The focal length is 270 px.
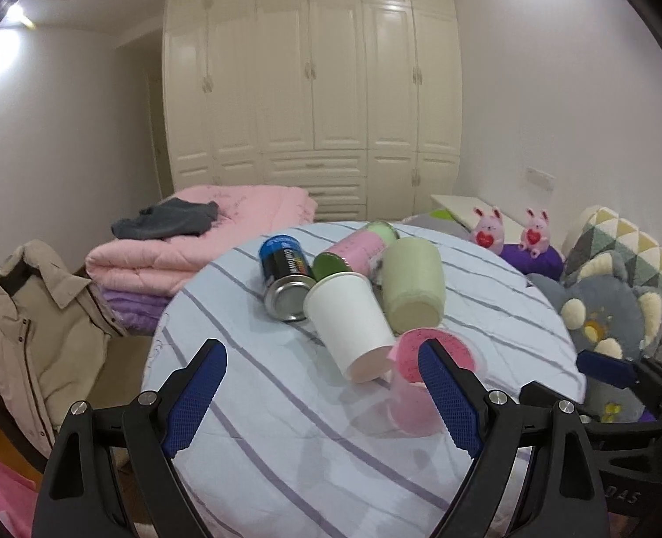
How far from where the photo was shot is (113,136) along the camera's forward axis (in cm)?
202.6

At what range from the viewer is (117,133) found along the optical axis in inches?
81.57

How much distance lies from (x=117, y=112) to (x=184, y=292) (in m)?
3.303

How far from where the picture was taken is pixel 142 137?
254.3cm

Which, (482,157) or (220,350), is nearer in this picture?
(220,350)

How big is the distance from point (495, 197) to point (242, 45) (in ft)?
6.844

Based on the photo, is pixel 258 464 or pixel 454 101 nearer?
pixel 258 464

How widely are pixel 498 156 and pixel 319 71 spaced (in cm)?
135.7

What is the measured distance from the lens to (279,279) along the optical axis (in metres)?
0.276

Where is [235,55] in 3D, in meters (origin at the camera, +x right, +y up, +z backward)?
(-0.686, 1.577, -1.439)

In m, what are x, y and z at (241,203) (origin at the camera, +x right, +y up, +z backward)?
(-0.428, 0.315, -1.223)

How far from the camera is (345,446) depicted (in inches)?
6.71

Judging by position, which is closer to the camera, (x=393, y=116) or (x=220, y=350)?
(x=220, y=350)

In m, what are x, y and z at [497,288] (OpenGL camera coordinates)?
(0.243, -0.028, -0.341)

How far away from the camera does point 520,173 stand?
47.27 inches

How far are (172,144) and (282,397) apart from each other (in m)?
2.263

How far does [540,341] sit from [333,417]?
253 mm

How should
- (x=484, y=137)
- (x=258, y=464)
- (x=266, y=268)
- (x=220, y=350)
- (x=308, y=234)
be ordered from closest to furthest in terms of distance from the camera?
(x=220, y=350) < (x=258, y=464) < (x=266, y=268) < (x=308, y=234) < (x=484, y=137)

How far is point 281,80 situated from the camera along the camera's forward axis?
157.9 centimetres

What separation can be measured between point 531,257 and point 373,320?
0.796 metres

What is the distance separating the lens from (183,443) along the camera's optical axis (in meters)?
0.063

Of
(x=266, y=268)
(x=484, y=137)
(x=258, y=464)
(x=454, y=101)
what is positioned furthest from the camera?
(x=454, y=101)

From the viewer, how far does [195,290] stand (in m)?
0.352
